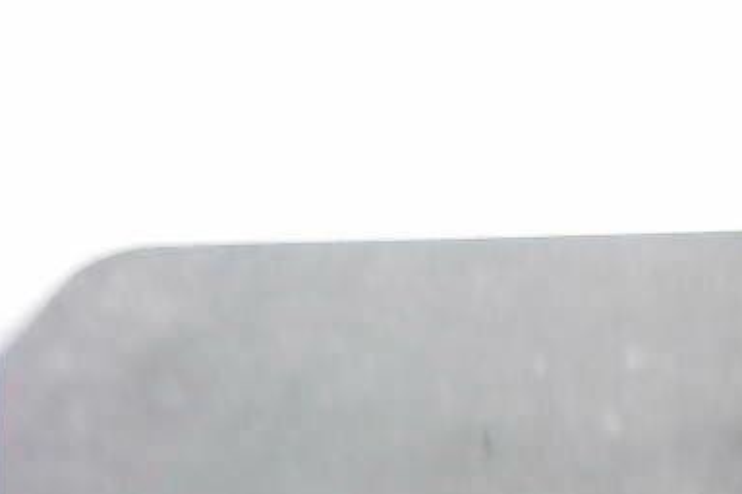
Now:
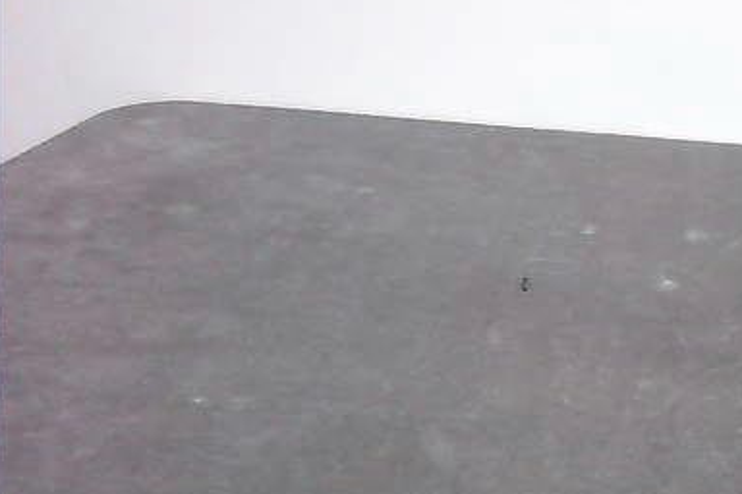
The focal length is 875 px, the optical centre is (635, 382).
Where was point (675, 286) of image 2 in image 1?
[619, 422]
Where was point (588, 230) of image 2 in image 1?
[538, 366]
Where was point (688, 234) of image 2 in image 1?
[628, 357]
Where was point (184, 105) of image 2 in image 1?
[148, 250]
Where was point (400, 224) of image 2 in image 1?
[369, 383]
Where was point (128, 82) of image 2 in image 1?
[92, 234]
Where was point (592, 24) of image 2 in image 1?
[521, 145]
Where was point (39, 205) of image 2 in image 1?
[40, 404]
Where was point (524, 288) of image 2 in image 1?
[487, 448]
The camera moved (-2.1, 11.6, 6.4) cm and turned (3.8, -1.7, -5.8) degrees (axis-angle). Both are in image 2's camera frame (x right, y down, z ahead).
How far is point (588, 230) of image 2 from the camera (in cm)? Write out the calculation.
Same point in image 1: (538, 366)
Lens distortion: small
Without the rotation = (538, 366) rotated by (-3.8, 1.7, 5.8) degrees = (563, 416)
Disparity in y = 416 - 230 = 186 px
Pixels from centre = 416 - 382 = 34 px
Depth = (focal length · move down - pixels from centre · move ahead) / disparity = (875 · 11.6 - 34 · 6.4) / 186 = (10150 - 217.6) / 186 = 9932.4 / 186 = 53.4 cm
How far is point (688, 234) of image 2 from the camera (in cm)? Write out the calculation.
Same point in image 1: (628, 357)
Lens distortion: small
Without the rotation = (628, 357) rotated by (-3.8, 1.7, 5.8) degrees = (654, 416)
Disparity in y = 416 - 234 = 182 px
Pixels from centre = 416 - 382 = 34 px
Depth = (focal length · move down - pixels from centre · move ahead) / disparity = (875 · 11.6 - 34 · 6.4) / 182 = (10150 - 217.6) / 182 = 9932.4 / 182 = 54.6 cm
